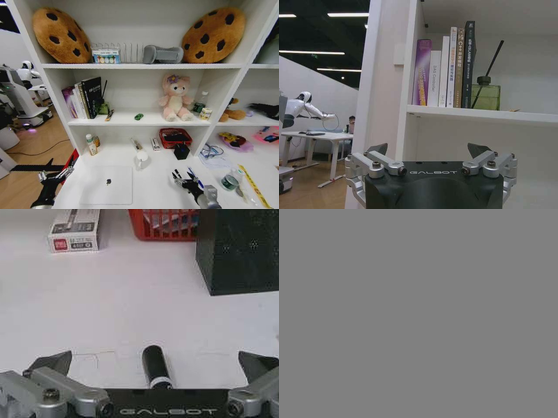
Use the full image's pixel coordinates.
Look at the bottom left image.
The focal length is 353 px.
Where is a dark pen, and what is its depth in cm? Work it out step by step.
Location: (156, 370)
Edge pixels: (144, 371), (166, 365)
Apparent size = sqrt((166 - 144)**2 + (371 - 365)**2) = 23 px
Physical size ~ 1.7 cm
Distance from the camera = focal length * physical size / apparent size = 353 * 1.7 / 23 = 26.1 cm
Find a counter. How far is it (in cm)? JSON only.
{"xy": [80, 301], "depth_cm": 33.7}
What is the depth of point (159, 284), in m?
0.355
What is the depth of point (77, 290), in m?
0.353
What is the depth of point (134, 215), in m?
0.408
